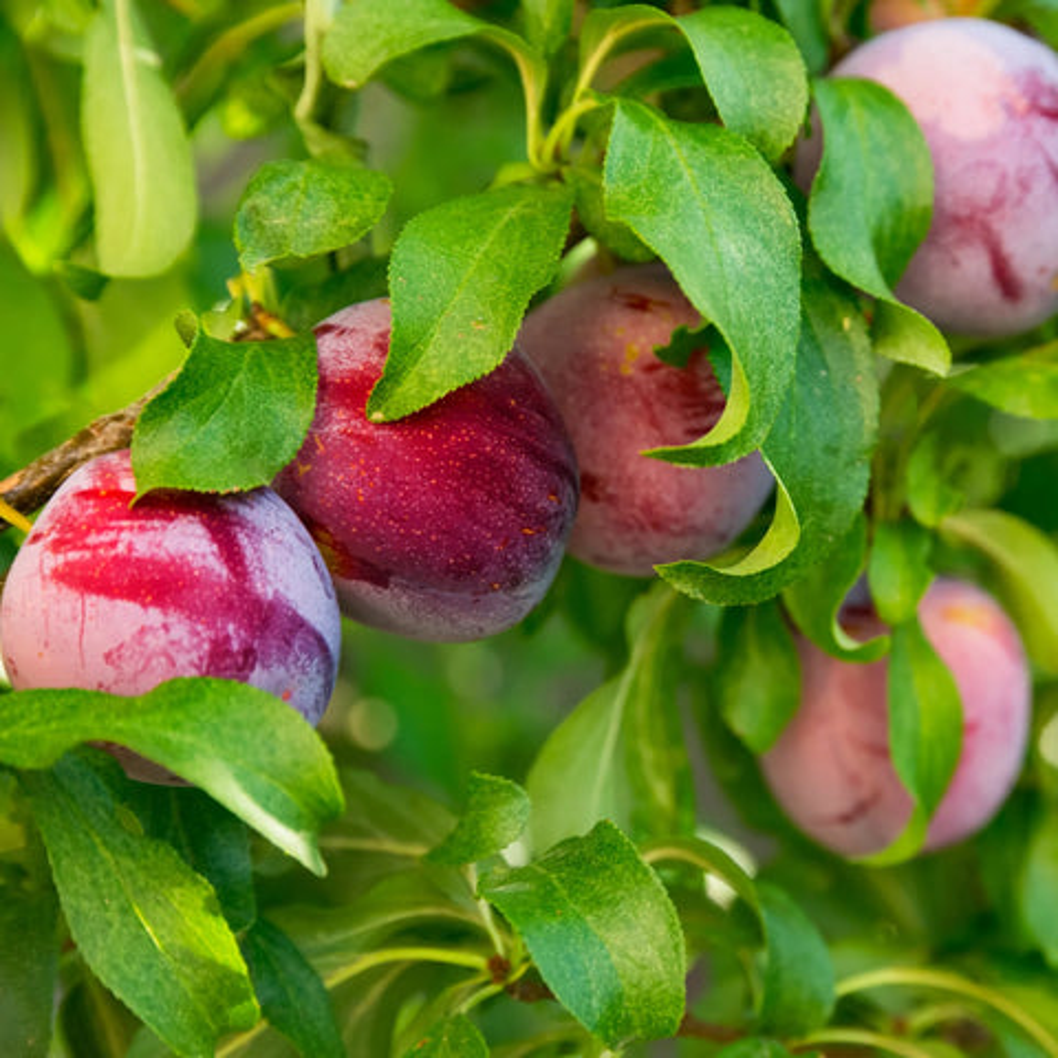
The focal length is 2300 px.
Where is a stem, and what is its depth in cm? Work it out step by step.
Position in the image: (406, 959)
Edges: (327, 975), (483, 955)
Size in pixels = √((483 − 327)² + (975 − 955)²) = 157 px
Actual size ≈ 2.7 cm
Depth = focal length × actual size / size in pixels = 2300 × 2.7 / 157 = 39.6 cm
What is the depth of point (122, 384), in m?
0.474
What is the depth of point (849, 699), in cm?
44.5
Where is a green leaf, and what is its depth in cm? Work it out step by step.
Position in the image: (715, 254)
Edges: (640, 104), (772, 422)
Size in pixels = √((772 − 640)² + (422 − 104)²) = 344 px
Actual size ≈ 4.8 cm
Depth = focal length × actual size / size in pixels = 2300 × 4.8 / 344 = 32.1 cm
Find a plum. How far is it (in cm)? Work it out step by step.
Position in the image: (433, 492)
Edges: (318, 329), (521, 616)
Size in pixels = √((521 − 318)² + (616 − 329)²) = 352 px
Actual size ≈ 5.4 cm
Depth = focal length × actual size / size in pixels = 2300 × 5.4 / 352 = 35.3 cm
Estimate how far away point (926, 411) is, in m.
0.418
